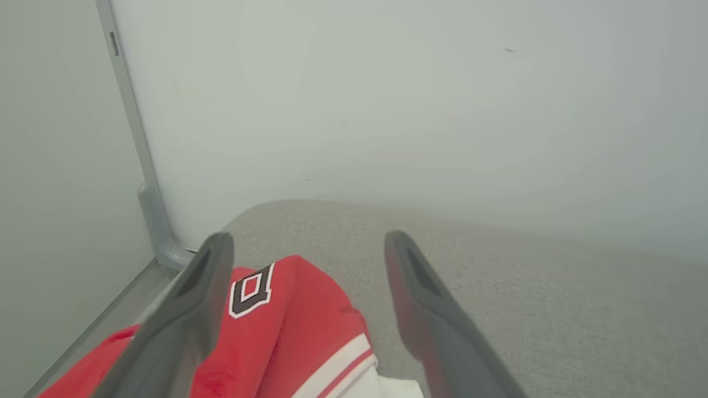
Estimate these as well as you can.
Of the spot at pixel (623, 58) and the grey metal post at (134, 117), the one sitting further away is the grey metal post at (134, 117).
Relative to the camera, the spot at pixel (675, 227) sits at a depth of 0.544 meters.
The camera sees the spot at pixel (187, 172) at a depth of 0.752 meters.
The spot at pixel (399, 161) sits 0.613 meters from the camera.
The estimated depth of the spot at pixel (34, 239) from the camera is 0.542 meters.
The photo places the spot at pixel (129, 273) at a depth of 0.745 meters.
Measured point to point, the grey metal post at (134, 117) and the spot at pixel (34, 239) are 0.278 meters apart.
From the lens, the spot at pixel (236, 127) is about 0.666 meters away.
